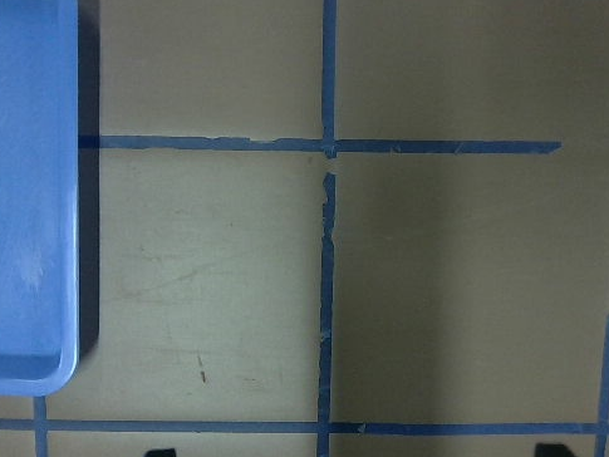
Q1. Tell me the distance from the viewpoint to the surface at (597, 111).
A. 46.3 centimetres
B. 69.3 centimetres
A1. A. 46.3 centimetres

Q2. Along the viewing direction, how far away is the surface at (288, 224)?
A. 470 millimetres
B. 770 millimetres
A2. A. 470 millimetres

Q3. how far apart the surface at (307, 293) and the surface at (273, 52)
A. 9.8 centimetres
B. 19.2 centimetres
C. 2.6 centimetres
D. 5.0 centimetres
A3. B. 19.2 centimetres

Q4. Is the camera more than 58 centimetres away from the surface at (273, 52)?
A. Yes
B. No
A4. B. No

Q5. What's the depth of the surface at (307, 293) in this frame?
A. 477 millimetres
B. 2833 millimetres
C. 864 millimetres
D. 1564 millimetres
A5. A. 477 millimetres

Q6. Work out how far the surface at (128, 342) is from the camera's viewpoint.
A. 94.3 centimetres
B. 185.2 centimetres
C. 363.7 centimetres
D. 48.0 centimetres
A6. D. 48.0 centimetres

